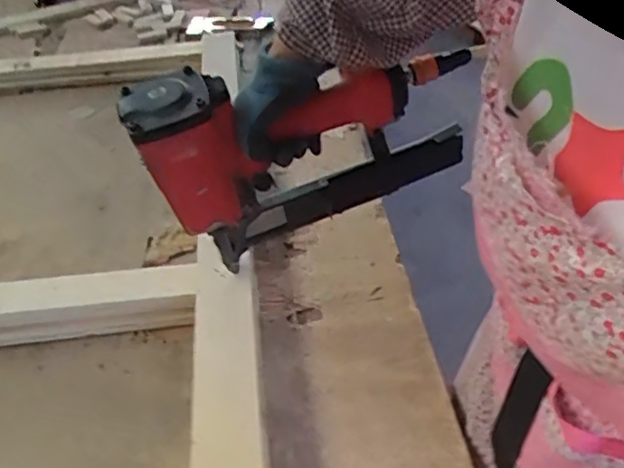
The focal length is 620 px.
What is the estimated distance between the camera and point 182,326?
0.719 m

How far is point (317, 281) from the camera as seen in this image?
2.557 ft

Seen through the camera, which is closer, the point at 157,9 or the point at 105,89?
the point at 105,89

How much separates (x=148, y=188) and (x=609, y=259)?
0.818m

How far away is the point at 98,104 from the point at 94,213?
273 millimetres

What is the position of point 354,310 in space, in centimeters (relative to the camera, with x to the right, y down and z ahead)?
(5.1, 9.1, 74.3)

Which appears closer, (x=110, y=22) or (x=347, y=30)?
(x=347, y=30)

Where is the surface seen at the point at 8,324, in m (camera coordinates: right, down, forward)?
(-0.341, 0.102, 0.699)

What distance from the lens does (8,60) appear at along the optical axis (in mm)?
1154

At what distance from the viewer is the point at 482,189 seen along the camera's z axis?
1.035ft

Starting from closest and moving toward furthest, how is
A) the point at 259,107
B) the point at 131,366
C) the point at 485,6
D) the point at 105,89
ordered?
the point at 485,6, the point at 259,107, the point at 131,366, the point at 105,89

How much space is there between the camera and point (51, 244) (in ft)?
2.900

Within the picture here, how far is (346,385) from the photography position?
667 mm

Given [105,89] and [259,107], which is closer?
[259,107]

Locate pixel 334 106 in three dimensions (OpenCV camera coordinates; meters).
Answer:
(0.022, -0.125, 0.605)

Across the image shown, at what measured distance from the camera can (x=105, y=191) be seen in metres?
0.949

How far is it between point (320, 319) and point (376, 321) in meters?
0.066

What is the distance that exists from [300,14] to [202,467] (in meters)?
0.394

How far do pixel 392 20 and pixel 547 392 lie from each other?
30.5 cm

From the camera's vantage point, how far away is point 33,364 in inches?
27.56

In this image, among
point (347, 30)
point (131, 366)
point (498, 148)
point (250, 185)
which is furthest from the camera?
point (131, 366)

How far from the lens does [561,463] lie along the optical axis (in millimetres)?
407

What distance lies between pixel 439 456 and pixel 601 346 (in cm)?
39.2
